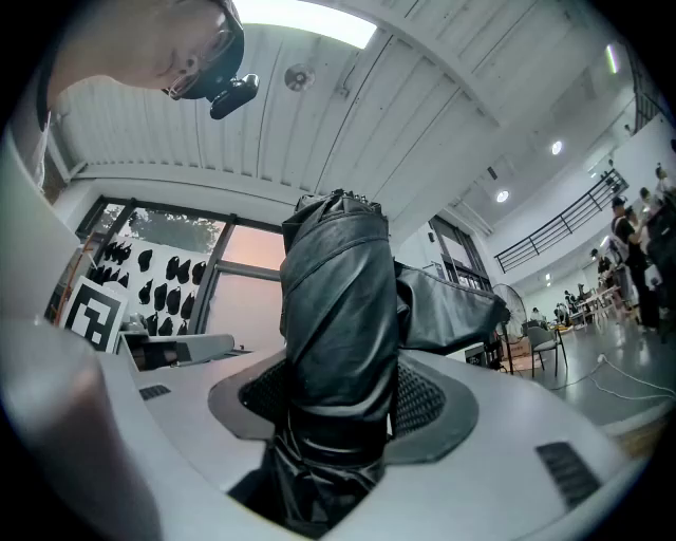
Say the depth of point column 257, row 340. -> 132.6 cm
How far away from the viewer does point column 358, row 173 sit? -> 163.8 cm
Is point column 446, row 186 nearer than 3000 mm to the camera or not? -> yes
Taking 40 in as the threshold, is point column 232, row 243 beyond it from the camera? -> yes
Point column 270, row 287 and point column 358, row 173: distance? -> 159.2 cm
